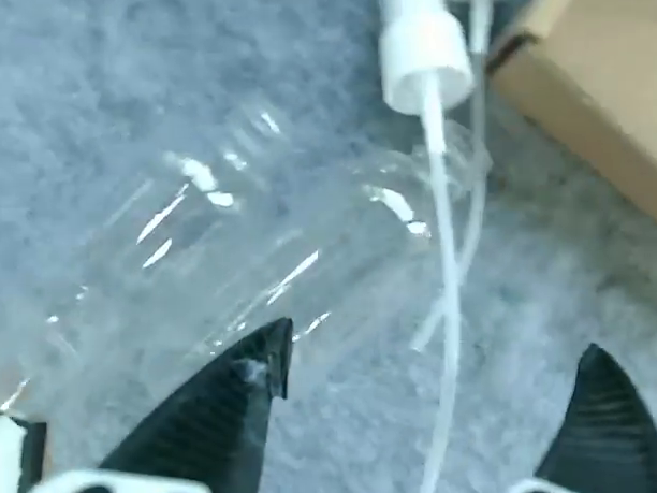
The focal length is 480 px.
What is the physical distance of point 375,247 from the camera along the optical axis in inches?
6.04

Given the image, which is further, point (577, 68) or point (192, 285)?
point (192, 285)

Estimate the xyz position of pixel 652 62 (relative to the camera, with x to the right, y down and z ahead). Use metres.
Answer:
(0.094, -0.053, 0.138)

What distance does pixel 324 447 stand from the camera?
16.5 centimetres

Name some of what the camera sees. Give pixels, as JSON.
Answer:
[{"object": "clear bottle", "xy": [199, 257]}]

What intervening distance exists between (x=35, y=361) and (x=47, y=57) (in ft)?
0.326

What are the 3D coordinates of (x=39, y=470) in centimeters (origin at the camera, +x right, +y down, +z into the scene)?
(-10.2, 7.9, 17.2)

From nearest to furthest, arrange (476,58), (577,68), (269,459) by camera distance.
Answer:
(577,68) → (476,58) → (269,459)

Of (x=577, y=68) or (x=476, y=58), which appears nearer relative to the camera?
(x=577, y=68)

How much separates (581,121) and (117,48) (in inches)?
5.28

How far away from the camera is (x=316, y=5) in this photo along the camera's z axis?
14.4 centimetres

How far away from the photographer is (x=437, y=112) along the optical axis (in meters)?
0.121

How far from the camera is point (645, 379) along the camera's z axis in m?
0.153

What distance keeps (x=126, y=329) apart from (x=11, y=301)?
0.131ft

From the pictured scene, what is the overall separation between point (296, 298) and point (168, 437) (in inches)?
3.00

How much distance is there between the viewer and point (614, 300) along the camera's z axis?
0.150 metres

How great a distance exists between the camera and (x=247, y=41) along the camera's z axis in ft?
0.481

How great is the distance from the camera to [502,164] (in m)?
0.147
